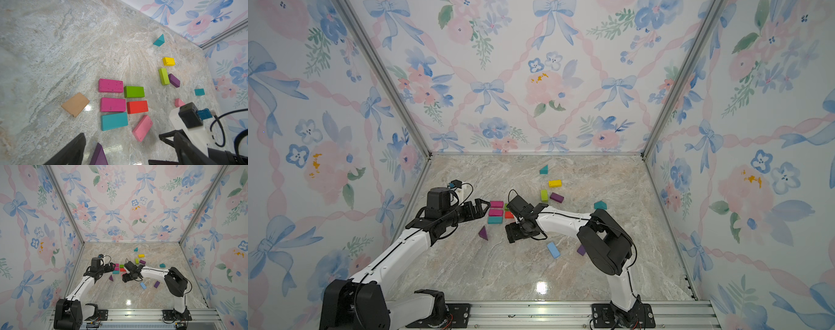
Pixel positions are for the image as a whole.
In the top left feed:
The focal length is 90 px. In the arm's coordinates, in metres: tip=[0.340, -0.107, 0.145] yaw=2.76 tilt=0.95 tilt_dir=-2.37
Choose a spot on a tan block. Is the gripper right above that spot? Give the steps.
Tan block: at (75, 104)
Spot straight below the gripper: (101, 129)
Error right in the image ≈ -0.055 m
Error up in the image ≈ 0.041 m
Image right, in the arm's axes = (cos(yaw), sin(yaw)) = (cos(2.76), sin(2.76)) = (-0.928, 0.372)
Image up, in the arm's axes = (-sin(yaw), cos(yaw)) = (-0.372, -0.928)
Move = error right * image right + error up * image up = -0.055 * (-0.928, 0.372) + 0.041 * (-0.372, -0.928) = (0.036, -0.059) m
New position = tip + move = (0.340, -0.107) + (0.036, -0.059) = (0.376, -0.166) m
Length of the move = sqrt(0.036^2 + (-0.059)^2) = 0.069 m
Lined up (within 0.02 m)? 0.069 >= 0.02, so no
